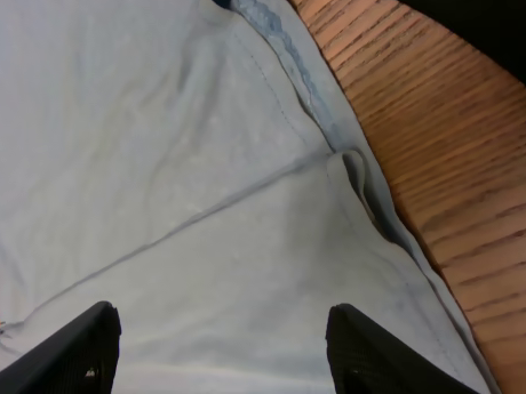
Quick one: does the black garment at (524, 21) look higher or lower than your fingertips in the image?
higher
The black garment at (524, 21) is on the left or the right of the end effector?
right
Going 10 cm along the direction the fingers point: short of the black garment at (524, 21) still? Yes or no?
no
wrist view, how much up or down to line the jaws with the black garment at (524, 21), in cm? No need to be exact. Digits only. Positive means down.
-7
